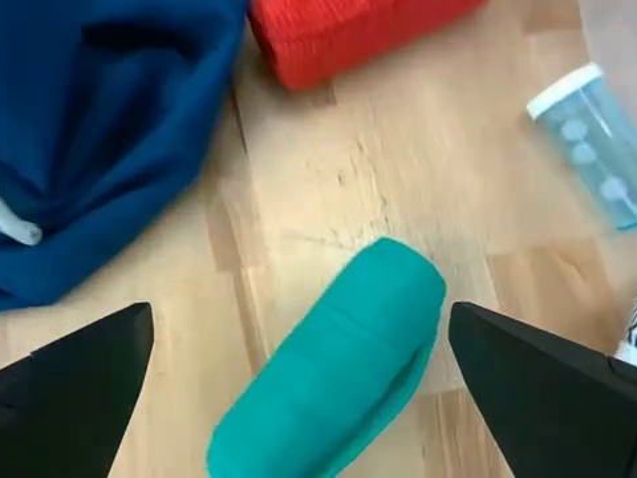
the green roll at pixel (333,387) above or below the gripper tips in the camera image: below
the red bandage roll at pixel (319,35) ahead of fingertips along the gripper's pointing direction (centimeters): 8.7
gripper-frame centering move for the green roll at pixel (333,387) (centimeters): 1.2 to the right, then 3.6 down
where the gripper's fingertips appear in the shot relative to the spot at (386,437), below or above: above
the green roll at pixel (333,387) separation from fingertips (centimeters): 4.2
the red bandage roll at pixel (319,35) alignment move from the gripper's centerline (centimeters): 1.1 to the right, then 7.5 up
